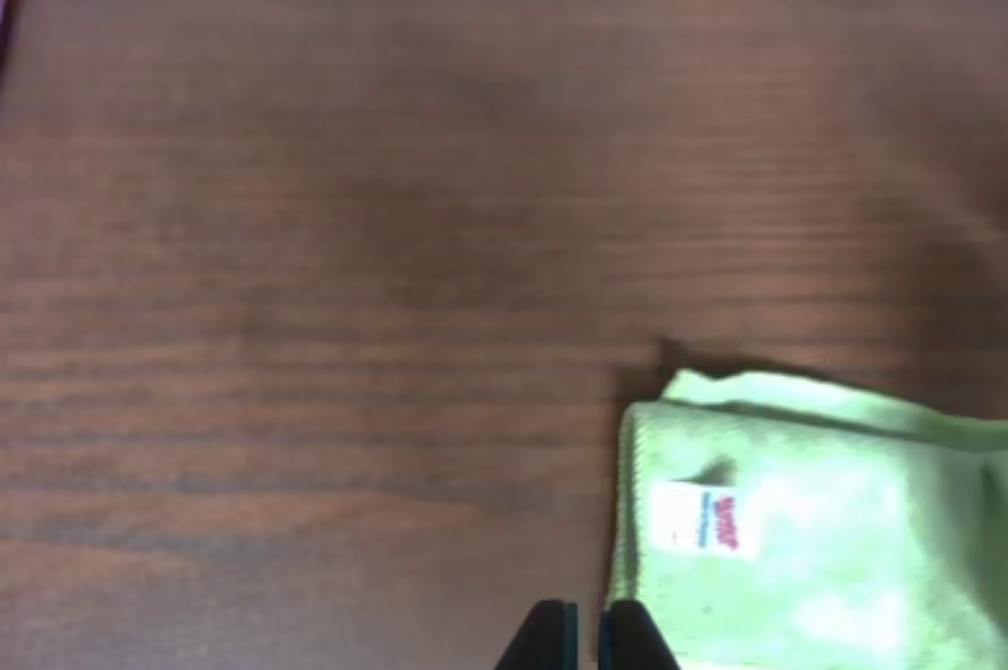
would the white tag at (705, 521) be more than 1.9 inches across No.
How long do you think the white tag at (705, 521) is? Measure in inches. 1.4 inches.
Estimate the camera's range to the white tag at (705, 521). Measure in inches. 10.4 inches.
